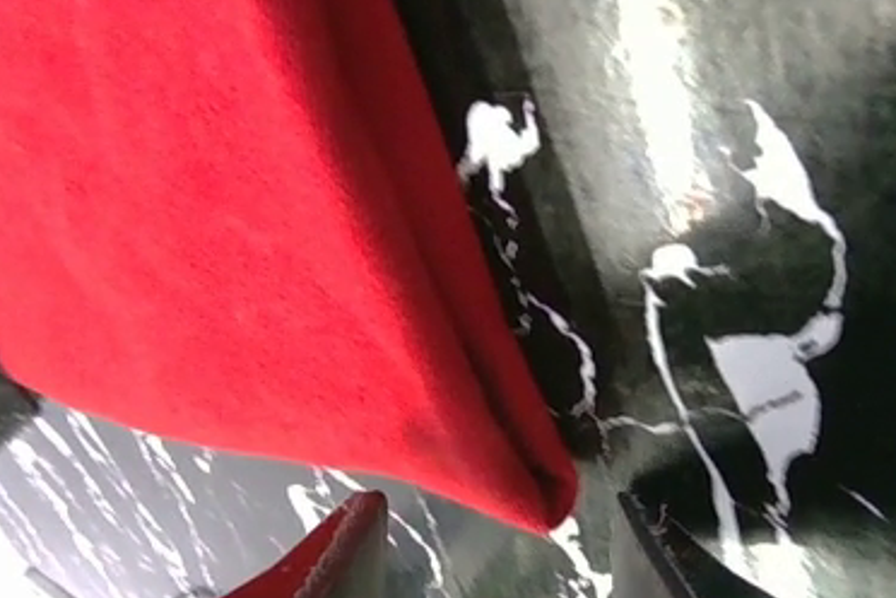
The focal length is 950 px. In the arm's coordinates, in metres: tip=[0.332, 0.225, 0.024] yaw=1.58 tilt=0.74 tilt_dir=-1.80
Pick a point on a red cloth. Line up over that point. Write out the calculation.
Red cloth: at (104, 34)
Where the gripper would land: (505, 509)
Gap right in the picture ~ -0.077 m
Gap up in the picture ~ 0.059 m
Picture right, in the arm's axes = (cos(yaw), sin(yaw)) = (cos(1.58), sin(1.58)) = (-0.009, 1.000)
Picture up, in the arm's axes = (-sin(yaw), cos(yaw)) = (-1.000, -0.009)
Move = gap right * picture right + gap up * picture up = -0.077 * (-0.009, 1.000) + 0.059 * (-1.000, -0.009) = (-0.058, -0.078) m
Goal = tip + move = (0.332, 0.225) + (-0.058, -0.078) = (0.274, 0.147) m
Distance to move = sqrt((-0.058)**2 + (-0.078)**2) = 0.097 m
Lined up already (within 0.02 m)? 0.097 >= 0.02, so no
